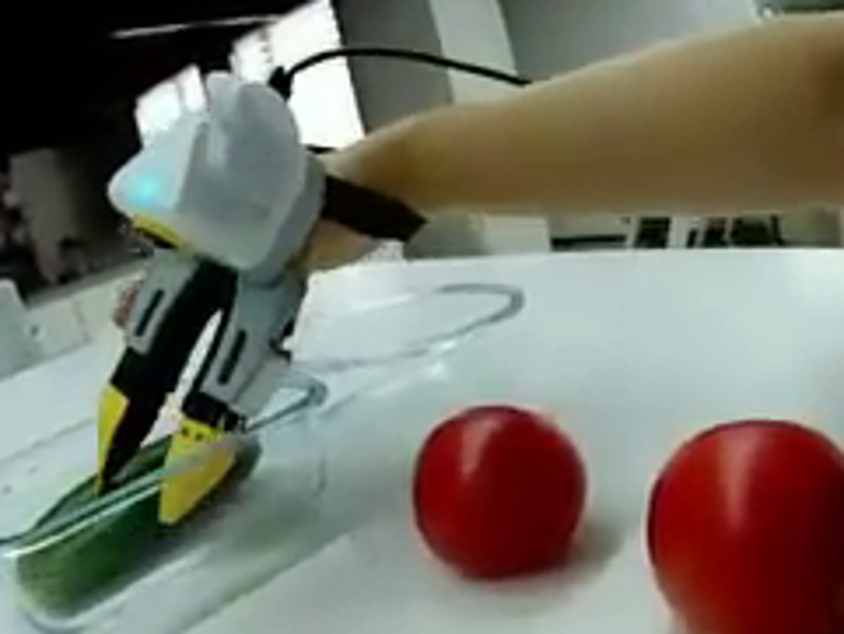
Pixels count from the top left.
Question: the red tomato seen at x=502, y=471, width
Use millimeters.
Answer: 64 millimeters.

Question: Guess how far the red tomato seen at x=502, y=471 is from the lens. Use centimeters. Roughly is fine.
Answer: 26 centimeters.

